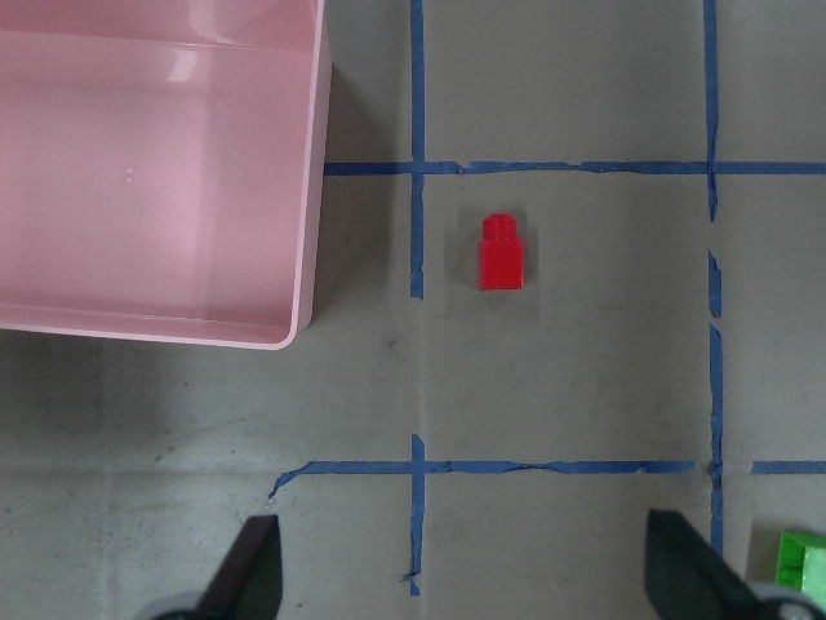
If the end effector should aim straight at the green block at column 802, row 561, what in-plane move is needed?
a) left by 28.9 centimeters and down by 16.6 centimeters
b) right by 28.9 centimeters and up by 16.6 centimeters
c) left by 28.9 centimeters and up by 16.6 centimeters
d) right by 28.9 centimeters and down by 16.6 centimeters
d
